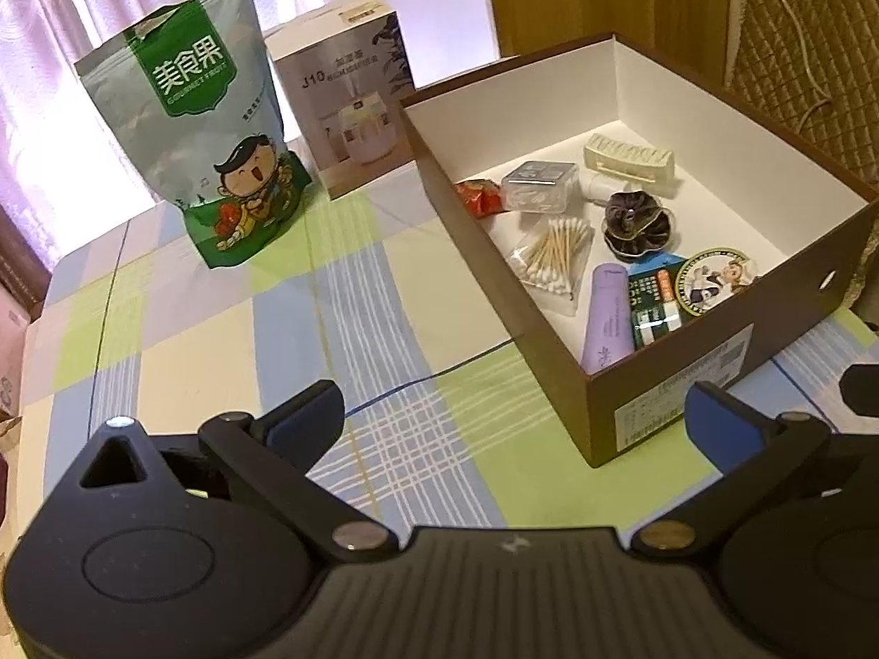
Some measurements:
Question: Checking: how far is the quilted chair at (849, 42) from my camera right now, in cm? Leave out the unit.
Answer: 60.5

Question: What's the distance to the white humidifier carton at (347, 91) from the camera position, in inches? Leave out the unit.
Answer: 19.0

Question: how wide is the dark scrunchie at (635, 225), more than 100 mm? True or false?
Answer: false

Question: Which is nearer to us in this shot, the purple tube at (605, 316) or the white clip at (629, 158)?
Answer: purple tube

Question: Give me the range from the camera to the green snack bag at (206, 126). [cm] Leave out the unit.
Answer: 41.5

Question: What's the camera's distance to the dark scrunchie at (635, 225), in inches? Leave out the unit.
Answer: 16.1

